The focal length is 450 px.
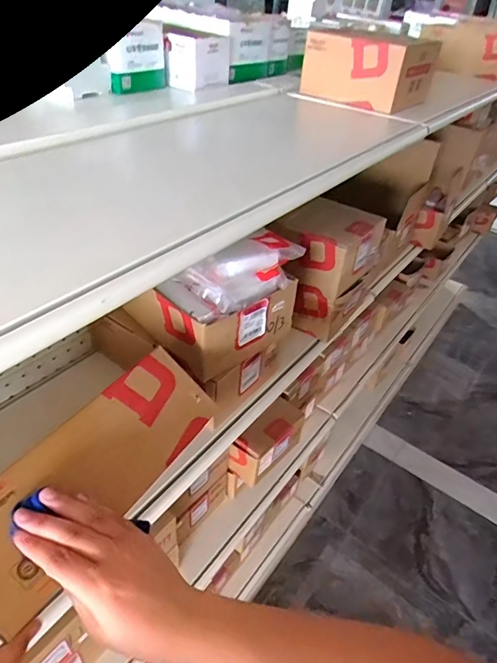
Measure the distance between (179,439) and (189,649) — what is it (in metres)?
0.175

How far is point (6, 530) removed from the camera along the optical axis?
337mm

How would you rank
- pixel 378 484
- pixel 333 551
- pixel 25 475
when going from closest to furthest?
pixel 25 475 → pixel 333 551 → pixel 378 484

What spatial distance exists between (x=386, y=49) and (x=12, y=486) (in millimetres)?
768

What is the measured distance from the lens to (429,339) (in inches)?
95.12

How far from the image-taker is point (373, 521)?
167.5cm

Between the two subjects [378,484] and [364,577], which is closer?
[364,577]

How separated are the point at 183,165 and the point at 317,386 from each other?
632 mm

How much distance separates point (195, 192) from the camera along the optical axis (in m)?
0.954

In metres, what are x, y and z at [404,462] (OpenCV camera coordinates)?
(0.649, 0.546, 1.862)

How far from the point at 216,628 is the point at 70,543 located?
128mm

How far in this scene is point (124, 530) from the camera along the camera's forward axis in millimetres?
349

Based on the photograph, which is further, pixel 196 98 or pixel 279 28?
pixel 279 28

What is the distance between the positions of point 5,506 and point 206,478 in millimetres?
560

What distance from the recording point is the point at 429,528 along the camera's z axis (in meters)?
1.647

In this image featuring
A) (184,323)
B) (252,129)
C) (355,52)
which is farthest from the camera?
(252,129)

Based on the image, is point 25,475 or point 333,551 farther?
point 333,551

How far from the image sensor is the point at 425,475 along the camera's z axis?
1.822 m

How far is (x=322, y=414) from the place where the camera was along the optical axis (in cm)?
122.0

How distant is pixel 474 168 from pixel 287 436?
940 mm

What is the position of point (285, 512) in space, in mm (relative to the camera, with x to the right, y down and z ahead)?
(127, 612, 1510)

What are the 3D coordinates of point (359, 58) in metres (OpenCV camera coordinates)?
(0.182, -0.449, 0.735)

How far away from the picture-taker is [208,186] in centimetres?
95.3
